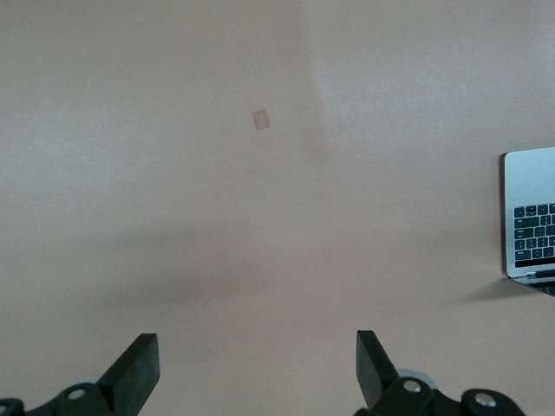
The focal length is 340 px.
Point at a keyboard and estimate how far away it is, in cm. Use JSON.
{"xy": [534, 220], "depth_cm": 54.9}
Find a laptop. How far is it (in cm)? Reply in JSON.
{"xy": [526, 169], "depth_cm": 53.8}
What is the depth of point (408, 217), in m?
0.556
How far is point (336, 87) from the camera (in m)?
0.527
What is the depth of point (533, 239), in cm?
55.4
